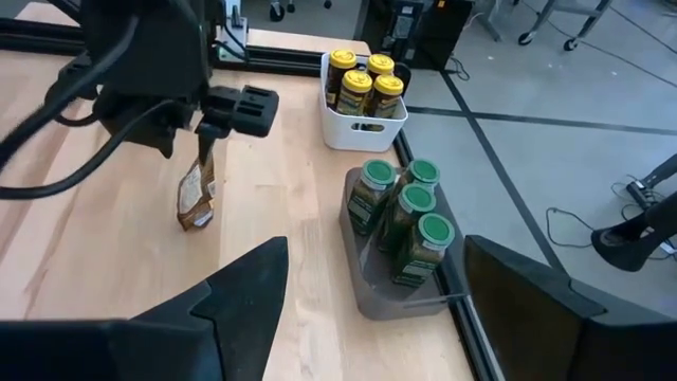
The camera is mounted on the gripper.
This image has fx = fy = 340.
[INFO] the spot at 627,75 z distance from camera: 343.6 centimeters
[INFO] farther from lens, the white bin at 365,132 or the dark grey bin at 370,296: The white bin
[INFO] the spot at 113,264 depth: 40.8 centimeters
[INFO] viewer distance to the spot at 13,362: 3.6 centimeters
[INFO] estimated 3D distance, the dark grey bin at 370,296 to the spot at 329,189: 21.0 centimeters
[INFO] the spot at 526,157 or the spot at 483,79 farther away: The spot at 483,79
